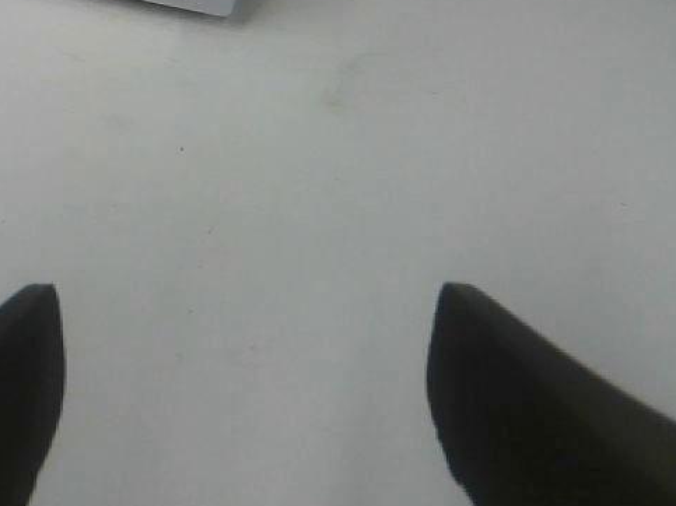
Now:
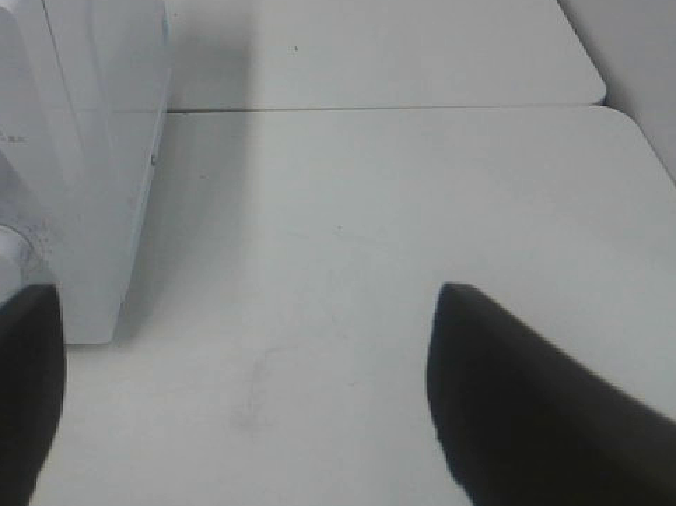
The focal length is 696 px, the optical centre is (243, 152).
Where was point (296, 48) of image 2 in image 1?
out of view
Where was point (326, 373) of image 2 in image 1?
[412, 82]
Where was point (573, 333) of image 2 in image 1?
[648, 95]
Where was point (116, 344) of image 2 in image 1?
[231, 23]
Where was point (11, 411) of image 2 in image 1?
on the gripper
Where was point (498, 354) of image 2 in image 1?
on the gripper
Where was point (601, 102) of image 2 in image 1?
out of view
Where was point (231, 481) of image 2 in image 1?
[315, 141]
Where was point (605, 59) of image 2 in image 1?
out of view
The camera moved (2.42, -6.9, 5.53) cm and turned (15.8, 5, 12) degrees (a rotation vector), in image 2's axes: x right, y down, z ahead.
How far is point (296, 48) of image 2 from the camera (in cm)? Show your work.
Match in image 1: out of view, so can't triangulate
Estimated depth: about 69.4 cm
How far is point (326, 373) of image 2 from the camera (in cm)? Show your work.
Match in image 1: (412, 82)
Lens distortion: small
With the camera's turn undone = (412, 82) rotated by (-15.8, -5, -12) degrees = (352, 247)
Disparity in y = 247 - 373 = -126 px
Pixels from centre = 247 - 152 = 95 px
Depth = (focal length * move down - pixels from centre * move ahead) / disparity = (696 * (-6.9) - 95 * 5.53) / (-126) = (-4802.4 - 525.35) / (-126) = -5327.75 / (-126) = 42.3 cm
